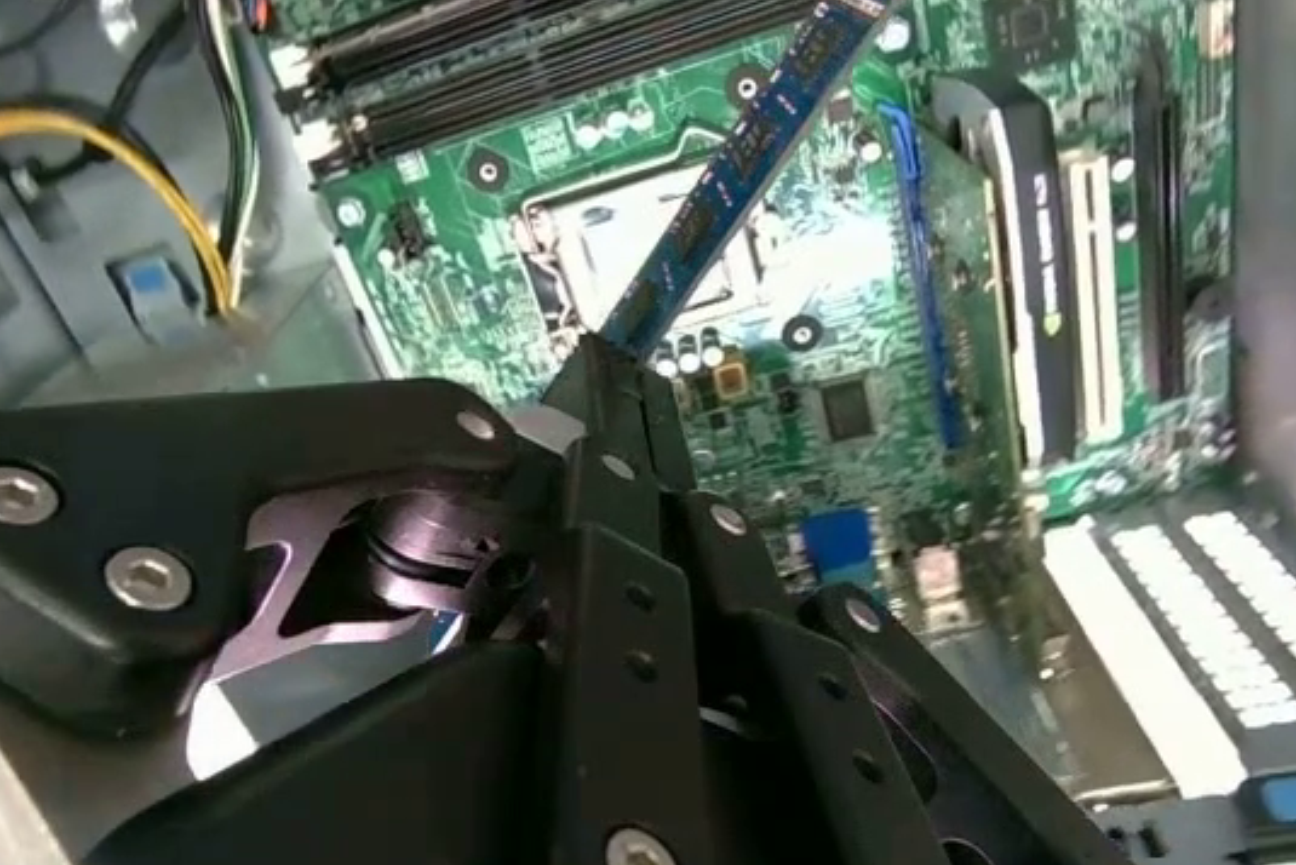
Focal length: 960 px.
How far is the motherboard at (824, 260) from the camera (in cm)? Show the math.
Actual size ≈ 25.7 cm
Endpoints: (342, 260), (1229, 260)
Apparent size = 1229 − 342 = 887 px
Depth = focal length × actual size / apparent size = 960 × 25.7 / 887 = 27.8 cm
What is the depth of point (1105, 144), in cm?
25.7
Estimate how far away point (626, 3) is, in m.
0.249
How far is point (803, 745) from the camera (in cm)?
8.7
